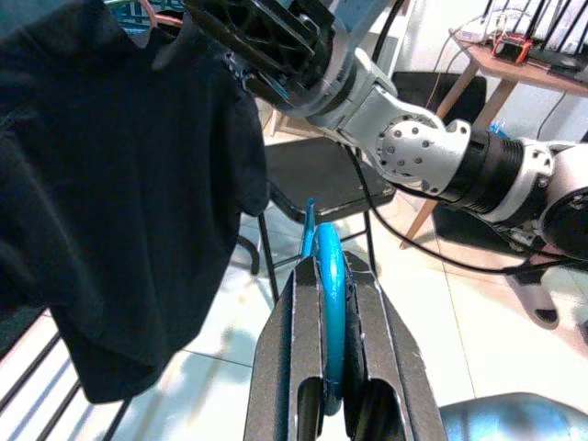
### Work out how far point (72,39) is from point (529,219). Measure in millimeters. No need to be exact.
Straight-line distance, point (72,39) to point (529,219): 429 millimetres.

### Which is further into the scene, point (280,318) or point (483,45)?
Looking at point (280,318) and point (483,45), the one further back is point (483,45).

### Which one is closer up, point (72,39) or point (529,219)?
In the comparison between point (72,39) and point (529,219), the closer to the camera is point (529,219).

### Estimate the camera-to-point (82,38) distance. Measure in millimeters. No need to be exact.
The estimated depth of point (82,38) from the camera is 359 millimetres.

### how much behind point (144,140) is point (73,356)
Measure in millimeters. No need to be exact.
The front-to-back separation from point (144,140) back to point (73,356) is 78 millimetres.

